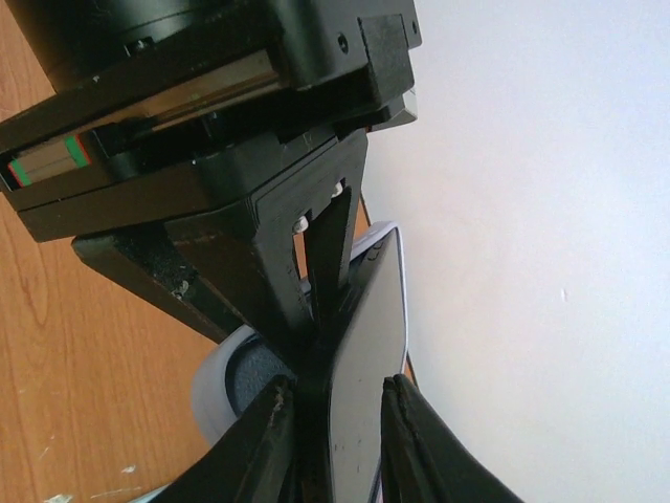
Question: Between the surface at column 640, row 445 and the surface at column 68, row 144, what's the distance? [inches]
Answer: 20.0 in.

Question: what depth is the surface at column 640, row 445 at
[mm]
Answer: 388 mm.

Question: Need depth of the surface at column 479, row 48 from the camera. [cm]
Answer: 47.0 cm.

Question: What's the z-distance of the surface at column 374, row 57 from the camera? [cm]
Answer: 7.1 cm.

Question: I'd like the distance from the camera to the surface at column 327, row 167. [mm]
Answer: 100 mm.

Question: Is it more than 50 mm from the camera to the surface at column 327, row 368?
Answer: Yes.

